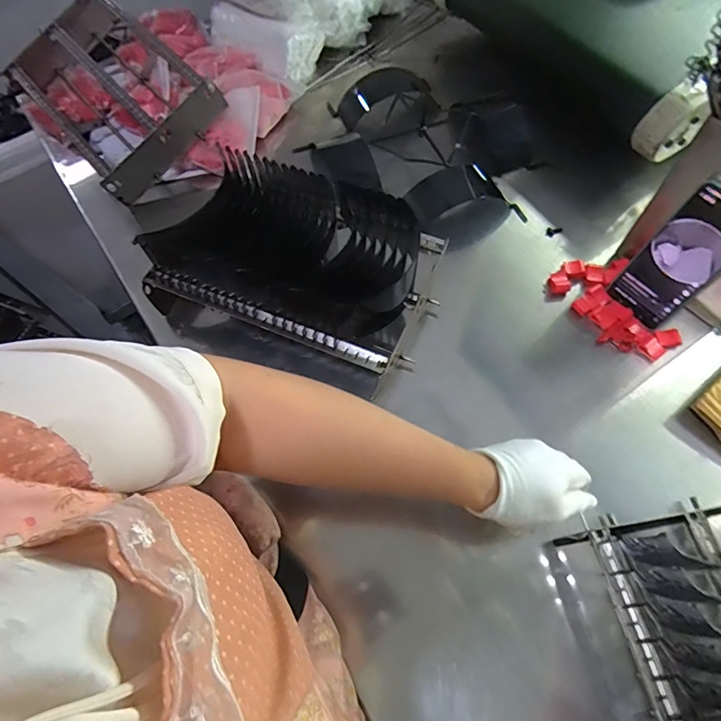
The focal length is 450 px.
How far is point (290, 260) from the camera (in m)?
0.465
